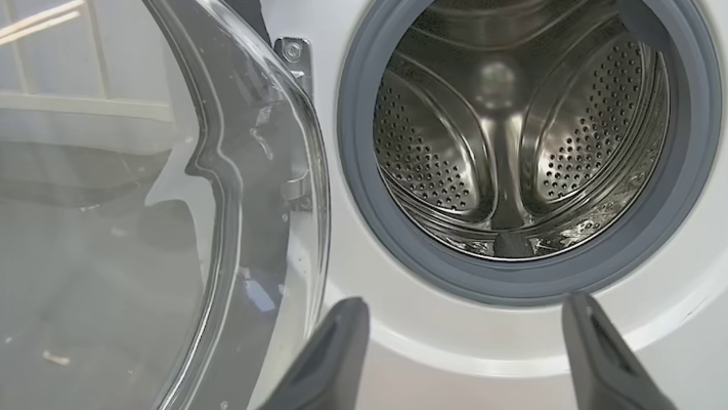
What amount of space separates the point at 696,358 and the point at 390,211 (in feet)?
1.126

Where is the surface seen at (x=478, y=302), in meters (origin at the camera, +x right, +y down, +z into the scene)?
(0.112, 0.098, 0.497)

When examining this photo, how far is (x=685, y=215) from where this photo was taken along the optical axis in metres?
0.416

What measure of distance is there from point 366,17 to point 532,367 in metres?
0.367

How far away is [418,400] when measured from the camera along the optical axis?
528 millimetres

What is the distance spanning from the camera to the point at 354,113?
16.64 inches

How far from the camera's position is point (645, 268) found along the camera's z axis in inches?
17.49

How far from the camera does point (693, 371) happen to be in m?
0.460

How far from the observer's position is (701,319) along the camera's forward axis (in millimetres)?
436

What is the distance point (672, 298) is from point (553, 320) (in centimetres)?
11.9

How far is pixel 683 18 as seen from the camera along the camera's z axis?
1.151ft

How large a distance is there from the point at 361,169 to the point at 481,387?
26.3 cm

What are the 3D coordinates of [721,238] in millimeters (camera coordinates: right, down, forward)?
(328, 30, 415)

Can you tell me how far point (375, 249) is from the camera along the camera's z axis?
0.479 metres

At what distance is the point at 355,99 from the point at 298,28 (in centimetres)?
6.6

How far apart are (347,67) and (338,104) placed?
1.23 inches

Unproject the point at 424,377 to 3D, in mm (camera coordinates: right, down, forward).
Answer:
(61, 178, 519)

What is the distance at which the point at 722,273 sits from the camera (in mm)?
421
